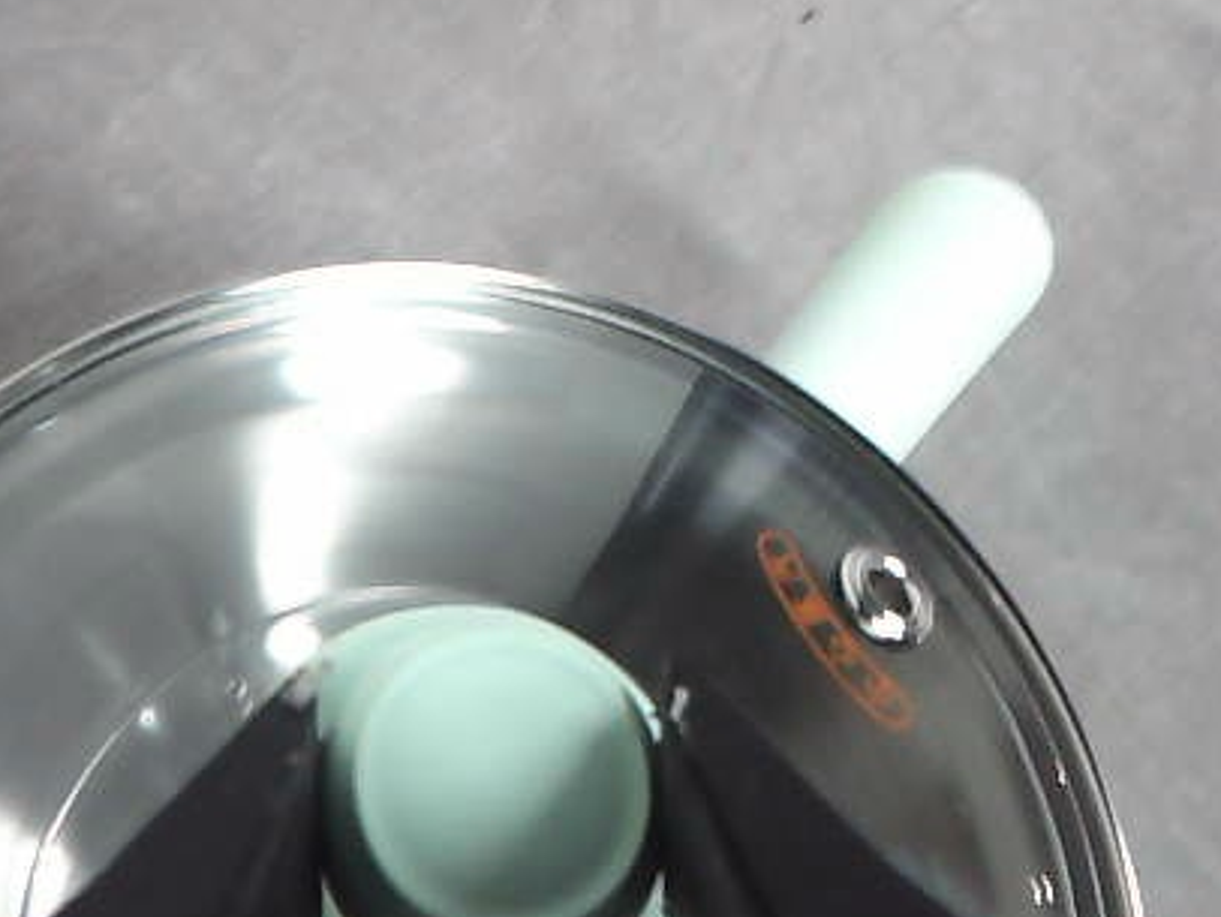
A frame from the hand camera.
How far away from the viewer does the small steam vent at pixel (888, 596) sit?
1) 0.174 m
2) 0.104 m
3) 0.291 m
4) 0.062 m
1)
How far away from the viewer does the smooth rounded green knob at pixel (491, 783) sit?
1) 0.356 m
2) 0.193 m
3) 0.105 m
3)
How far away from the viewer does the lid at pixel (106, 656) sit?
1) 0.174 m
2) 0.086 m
1)
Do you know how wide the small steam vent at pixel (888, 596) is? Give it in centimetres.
1.4 cm
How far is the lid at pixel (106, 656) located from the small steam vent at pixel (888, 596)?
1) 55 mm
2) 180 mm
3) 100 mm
3)
